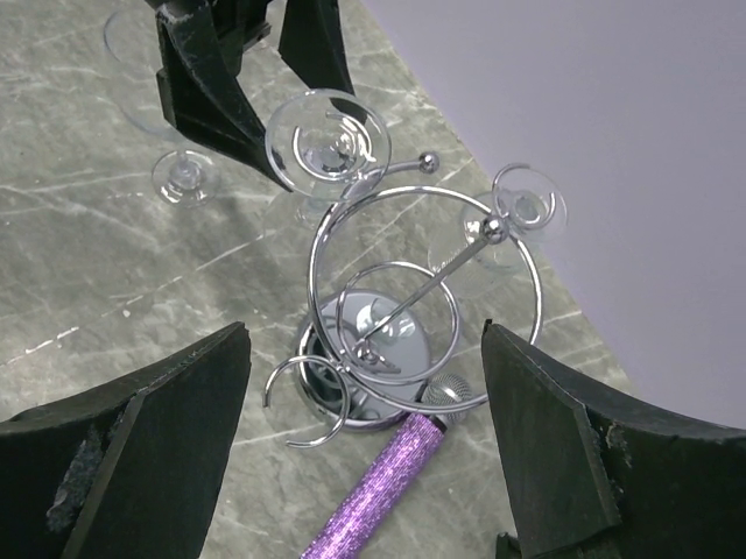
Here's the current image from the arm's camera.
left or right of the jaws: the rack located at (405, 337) right
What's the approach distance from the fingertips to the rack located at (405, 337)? 18.2 centimetres
